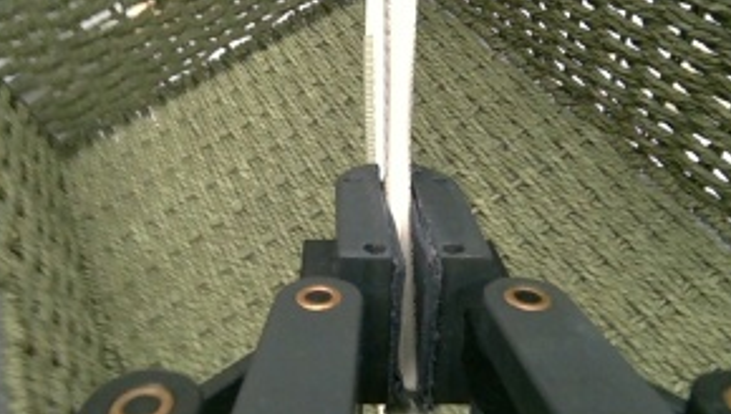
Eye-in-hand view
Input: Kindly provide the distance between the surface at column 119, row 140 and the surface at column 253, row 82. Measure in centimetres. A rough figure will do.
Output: 9 cm
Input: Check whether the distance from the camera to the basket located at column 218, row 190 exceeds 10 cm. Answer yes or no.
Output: Yes
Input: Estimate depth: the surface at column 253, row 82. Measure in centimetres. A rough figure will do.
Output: 32 cm
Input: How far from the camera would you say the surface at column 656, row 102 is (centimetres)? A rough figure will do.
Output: 22 cm
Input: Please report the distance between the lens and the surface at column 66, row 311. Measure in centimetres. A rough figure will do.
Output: 23 cm
